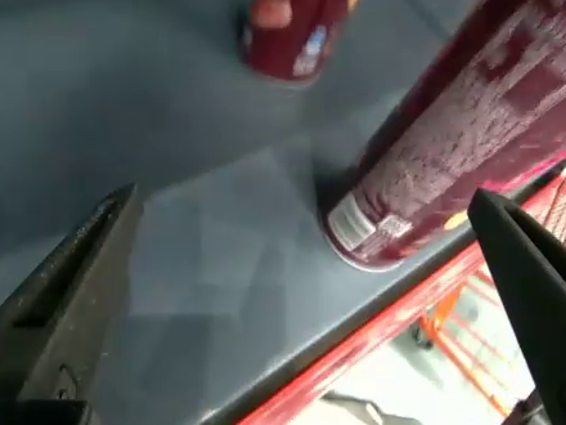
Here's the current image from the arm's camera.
Work out how far point column 86, row 84 is from the camera's viewpoint.
Options: 145 millimetres | 261 millimetres
Answer:
261 millimetres
which of point column 318, row 143 and point column 151, row 283 does the camera see from farther away
Options: point column 318, row 143 | point column 151, row 283
Answer:
point column 318, row 143
Quick sanity check: point column 439, row 152 more than 80 millimetres out from the camera?
Options: No | Yes
Answer:
Yes
In this picture, how far from the camera is point column 147, row 262?
Options: 123 millimetres | 223 millimetres | 68 millimetres | 37 millimetres
Answer:
223 millimetres
Need depth of point column 553, row 250 from the camera.
Options: 100 millimetres | 170 millimetres
Answer:
100 millimetres
